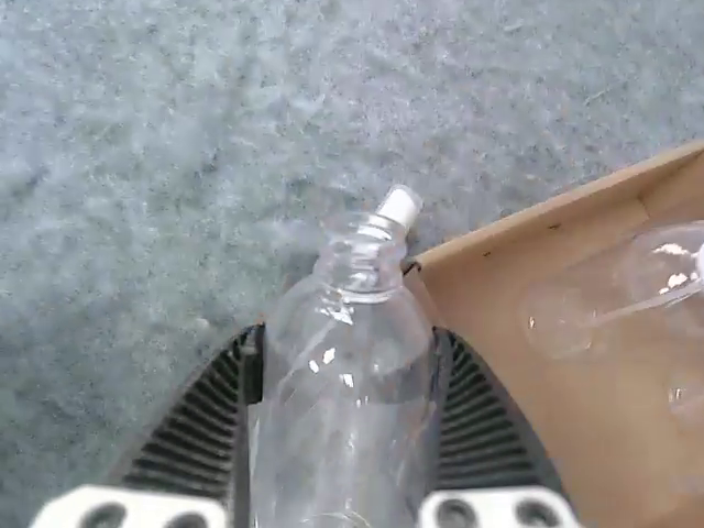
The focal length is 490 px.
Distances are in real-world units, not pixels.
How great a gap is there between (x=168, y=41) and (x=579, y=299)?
0.24 metres

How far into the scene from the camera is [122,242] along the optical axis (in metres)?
0.23

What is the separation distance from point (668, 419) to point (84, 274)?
274 mm

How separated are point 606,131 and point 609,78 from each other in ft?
0.11

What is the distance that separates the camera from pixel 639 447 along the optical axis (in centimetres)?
22.7

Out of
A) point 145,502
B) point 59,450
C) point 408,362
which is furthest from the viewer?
point 59,450

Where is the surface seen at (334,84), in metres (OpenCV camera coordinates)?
(-0.014, -0.094, 0.259)

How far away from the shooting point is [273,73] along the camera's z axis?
10.05 inches

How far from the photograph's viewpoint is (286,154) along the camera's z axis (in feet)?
0.80

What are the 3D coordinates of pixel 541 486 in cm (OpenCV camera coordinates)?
(2.9, 3.6, 8.1)

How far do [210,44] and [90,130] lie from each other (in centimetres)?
7.3

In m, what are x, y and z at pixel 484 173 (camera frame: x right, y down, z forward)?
(0.064, -0.047, 0.257)

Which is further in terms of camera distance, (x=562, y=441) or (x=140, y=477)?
(x=562, y=441)

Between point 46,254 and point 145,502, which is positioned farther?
point 46,254

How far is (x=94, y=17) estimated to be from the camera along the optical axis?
0.25m

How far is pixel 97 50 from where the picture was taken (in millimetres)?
247

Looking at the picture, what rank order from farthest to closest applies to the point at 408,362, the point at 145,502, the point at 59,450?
1. the point at 59,450
2. the point at 408,362
3. the point at 145,502

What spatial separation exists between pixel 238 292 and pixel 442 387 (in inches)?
5.38

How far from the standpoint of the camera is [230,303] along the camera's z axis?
224 mm

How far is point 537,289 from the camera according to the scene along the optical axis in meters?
0.23

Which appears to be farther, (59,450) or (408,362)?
(59,450)

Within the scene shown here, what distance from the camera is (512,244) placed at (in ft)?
0.77
